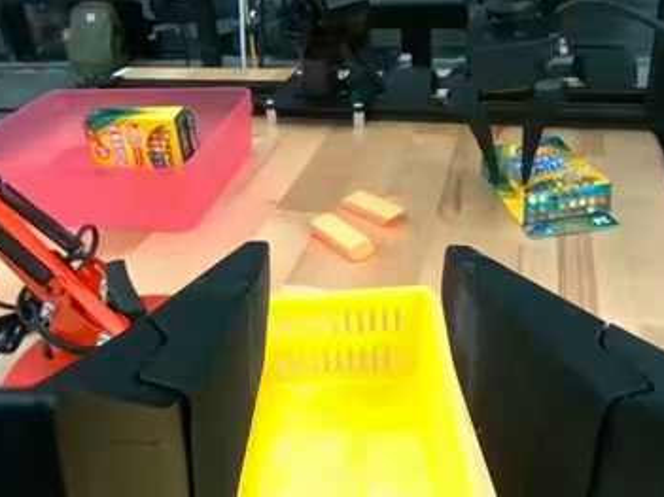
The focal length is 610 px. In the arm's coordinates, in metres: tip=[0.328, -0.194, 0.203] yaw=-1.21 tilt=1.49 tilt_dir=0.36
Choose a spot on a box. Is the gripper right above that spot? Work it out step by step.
Box: pixel (555, 186)
Spot straight below the gripper: below the picture
Gap right in the picture ≈ 0.191 m
Gap up in the picture ≈ 0.353 m
Picture right, in the arm's axes = (cos(yaw), sin(yaw)) = (cos(-1.21), sin(-1.21)) = (0.353, -0.936)
Picture up, in the arm's axes = (-sin(yaw), cos(yaw)) = (0.936, 0.353)
Move = gap right × picture right + gap up × picture up = 0.191 × (0.353, -0.936) + 0.353 × (0.936, 0.353) = (0.398, -0.054) m
Target = tip + move = (0.328, -0.194) + (0.398, -0.054) = (0.726, -0.248) m
Distance to move = √(0.398² + (-0.054)²) = 0.402 m
Lined up (within 0.02 m)? 0.402 ≥ 0.02, so no
